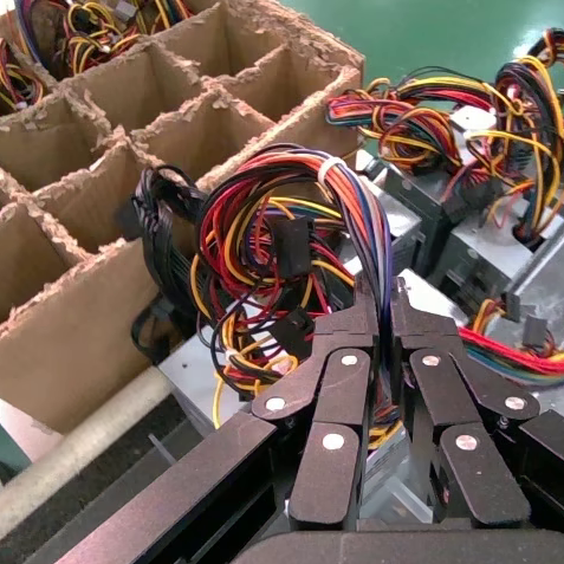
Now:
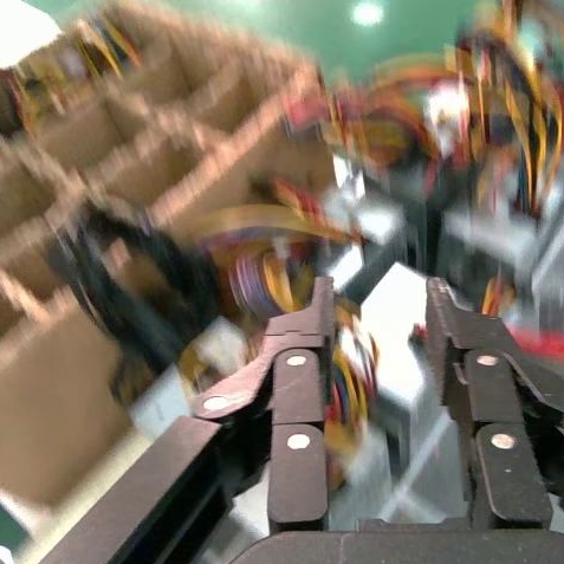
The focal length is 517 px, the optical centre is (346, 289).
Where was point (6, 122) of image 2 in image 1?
[50, 50]
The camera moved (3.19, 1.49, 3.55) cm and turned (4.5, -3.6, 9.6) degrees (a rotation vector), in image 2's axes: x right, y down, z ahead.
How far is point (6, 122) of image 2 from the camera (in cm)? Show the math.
Same point in image 1: (50, 50)
Lens distortion: small
With the camera's turn undone = (50, 50) rotated by (-4.5, 3.6, -9.6) degrees = (69, 151)
Shift in x = 69 − 6 = 63 px
Pixels from centre = 69 − 346 = -277 px
Depth = (focal length × move right − pixels from centre × move ahead) / shift = (517 × 3.19 − (-277) × 3.55) / 63 = (1649.23 − (-983.35)) / 63 = 2632.58 / 63 = 41.8 cm
